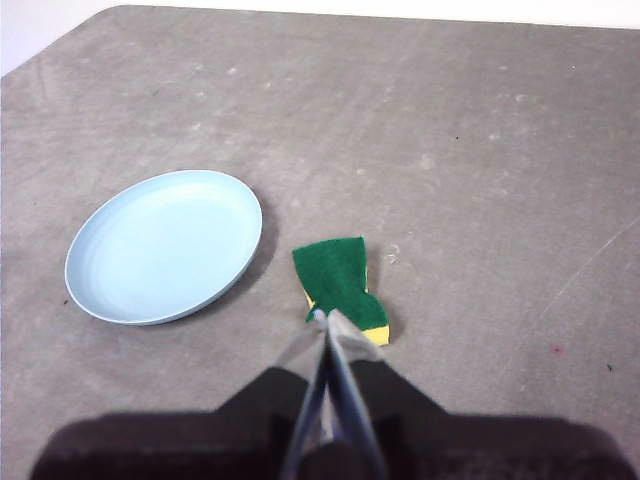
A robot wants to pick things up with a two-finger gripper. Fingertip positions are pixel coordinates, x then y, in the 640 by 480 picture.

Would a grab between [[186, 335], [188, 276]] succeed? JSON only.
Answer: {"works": true}

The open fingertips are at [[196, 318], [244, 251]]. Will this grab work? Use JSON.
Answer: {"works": false, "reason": "too_narrow"}

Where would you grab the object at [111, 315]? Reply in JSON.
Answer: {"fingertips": [[191, 267], [254, 300]]}

